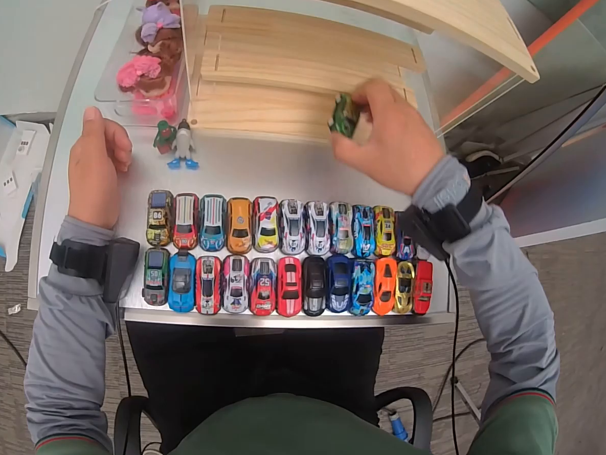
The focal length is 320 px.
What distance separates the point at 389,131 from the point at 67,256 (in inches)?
13.31

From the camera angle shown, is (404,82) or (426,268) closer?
(426,268)

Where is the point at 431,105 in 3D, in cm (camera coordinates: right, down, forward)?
(22.7, -21.0, 48.4)

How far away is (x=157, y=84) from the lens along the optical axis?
11.45 inches

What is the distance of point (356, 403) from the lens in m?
0.523

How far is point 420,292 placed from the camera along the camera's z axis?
39.3cm

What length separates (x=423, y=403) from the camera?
50.6 centimetres

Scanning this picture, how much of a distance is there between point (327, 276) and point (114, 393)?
94.4 cm

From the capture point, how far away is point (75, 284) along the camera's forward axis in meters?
0.251

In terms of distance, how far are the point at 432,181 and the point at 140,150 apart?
33.5 centimetres

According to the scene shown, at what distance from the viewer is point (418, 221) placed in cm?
32.1

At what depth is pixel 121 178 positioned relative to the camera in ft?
1.109

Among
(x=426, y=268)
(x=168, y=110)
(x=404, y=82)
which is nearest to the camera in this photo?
(x=168, y=110)

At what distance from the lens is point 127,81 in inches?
10.66

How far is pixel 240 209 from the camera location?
34.8cm

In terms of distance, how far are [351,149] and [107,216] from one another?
26.1 cm

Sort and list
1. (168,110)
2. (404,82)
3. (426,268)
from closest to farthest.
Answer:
(168,110) < (426,268) < (404,82)

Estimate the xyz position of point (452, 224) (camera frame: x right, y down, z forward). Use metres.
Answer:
(0.146, -0.005, 0.282)

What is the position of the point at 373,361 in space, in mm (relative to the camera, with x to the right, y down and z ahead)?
(143, 251, 554)

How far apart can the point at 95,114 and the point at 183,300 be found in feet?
0.730

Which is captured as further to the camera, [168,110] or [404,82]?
[404,82]

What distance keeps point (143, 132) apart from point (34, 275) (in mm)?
233
